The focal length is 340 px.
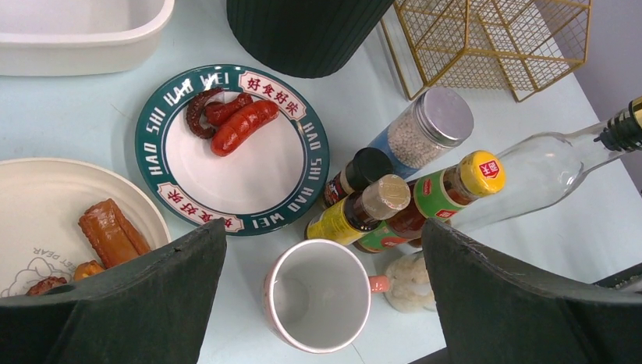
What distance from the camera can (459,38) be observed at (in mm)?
603

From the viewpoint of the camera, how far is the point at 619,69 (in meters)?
0.679

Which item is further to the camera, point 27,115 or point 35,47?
point 27,115

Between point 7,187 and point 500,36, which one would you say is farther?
point 500,36

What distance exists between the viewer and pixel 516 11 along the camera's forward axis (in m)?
0.645

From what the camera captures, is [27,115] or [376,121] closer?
[27,115]

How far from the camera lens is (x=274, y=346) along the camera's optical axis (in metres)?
0.318

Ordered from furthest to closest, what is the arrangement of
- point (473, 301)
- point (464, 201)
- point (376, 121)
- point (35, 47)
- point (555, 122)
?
point (555, 122) > point (376, 121) > point (35, 47) > point (464, 201) > point (473, 301)

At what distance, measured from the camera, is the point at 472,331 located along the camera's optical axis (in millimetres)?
97

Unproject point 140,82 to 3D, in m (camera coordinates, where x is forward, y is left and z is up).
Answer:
(0.365, 0.196, 0.108)

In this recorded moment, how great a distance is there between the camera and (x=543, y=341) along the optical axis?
2.56 inches

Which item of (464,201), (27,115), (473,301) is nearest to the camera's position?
(473,301)

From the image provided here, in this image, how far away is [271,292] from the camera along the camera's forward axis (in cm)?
23.7

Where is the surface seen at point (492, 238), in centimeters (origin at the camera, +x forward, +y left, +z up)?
(46.7, -24.2, -8.0)

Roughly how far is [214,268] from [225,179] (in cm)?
23.1

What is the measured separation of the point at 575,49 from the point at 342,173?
0.751 metres

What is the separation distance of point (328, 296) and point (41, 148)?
29.5 centimetres

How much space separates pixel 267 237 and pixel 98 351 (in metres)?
0.288

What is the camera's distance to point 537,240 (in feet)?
1.627

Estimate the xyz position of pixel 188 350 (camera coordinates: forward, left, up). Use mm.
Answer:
(108, 43, -54)

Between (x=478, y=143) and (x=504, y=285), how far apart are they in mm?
500

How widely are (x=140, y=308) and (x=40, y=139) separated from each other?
32.4 cm

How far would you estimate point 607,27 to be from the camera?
68.9 centimetres
